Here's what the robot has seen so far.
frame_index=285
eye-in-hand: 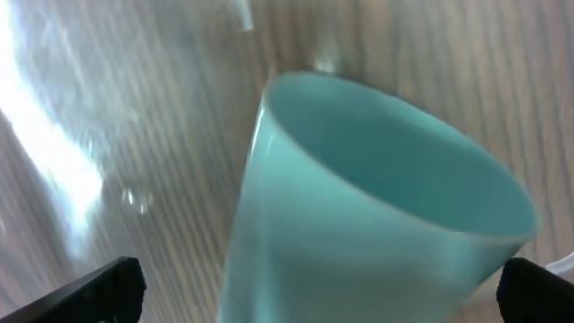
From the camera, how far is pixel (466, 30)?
130 mm

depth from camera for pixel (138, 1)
127 mm

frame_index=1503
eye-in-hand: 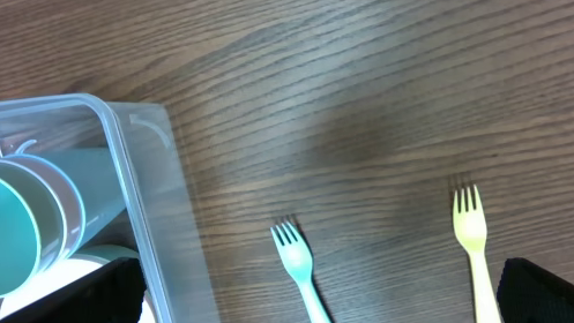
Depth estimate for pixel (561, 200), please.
284 mm

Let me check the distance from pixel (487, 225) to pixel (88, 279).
299 mm

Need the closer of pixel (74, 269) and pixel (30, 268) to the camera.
pixel (30, 268)

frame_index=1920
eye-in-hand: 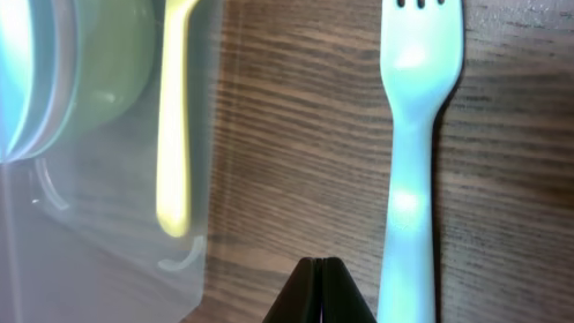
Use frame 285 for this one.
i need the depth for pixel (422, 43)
132 mm

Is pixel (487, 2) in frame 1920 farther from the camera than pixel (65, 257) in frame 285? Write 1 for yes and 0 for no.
0

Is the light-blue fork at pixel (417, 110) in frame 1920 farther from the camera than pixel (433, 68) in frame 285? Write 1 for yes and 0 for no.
0

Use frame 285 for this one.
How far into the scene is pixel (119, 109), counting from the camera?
139 mm

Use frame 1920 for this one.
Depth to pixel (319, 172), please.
146 mm

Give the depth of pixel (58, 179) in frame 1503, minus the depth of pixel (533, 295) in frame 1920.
124 mm

